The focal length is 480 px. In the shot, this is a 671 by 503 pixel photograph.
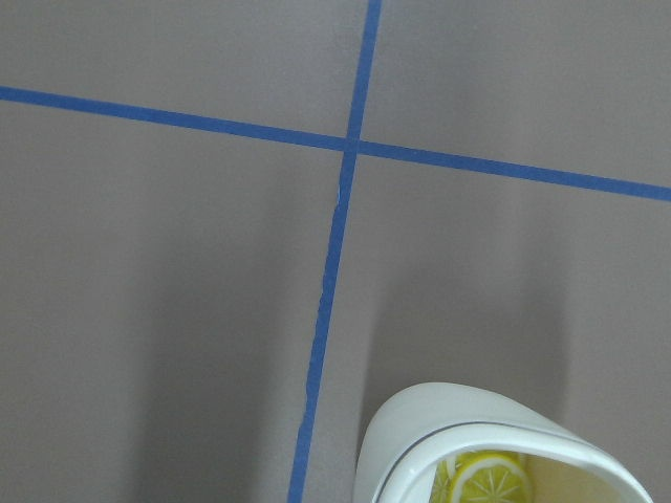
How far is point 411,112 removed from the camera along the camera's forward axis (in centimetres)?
36.2

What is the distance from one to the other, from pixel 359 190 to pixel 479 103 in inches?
4.40

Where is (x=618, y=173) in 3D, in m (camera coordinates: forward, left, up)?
(0.361, -0.209, 0.057)

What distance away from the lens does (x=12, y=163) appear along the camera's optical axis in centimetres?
35.8

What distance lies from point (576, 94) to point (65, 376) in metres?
0.430

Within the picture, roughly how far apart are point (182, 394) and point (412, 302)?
0.586 ft

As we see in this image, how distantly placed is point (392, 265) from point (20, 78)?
312 mm

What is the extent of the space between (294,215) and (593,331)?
0.235 m

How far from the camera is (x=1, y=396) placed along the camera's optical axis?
34.8 cm

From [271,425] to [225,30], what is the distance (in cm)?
29.4

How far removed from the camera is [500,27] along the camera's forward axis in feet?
1.201

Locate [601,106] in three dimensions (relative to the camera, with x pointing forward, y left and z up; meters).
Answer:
(0.363, -0.198, 0.108)

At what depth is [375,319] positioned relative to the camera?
0.353m

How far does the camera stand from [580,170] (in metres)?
0.361

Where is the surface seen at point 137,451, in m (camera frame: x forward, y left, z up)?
(0.347, 0.143, -0.144)

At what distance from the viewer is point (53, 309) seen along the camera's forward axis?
0.352 metres

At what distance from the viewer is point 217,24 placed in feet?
1.197

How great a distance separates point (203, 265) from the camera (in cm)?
35.4
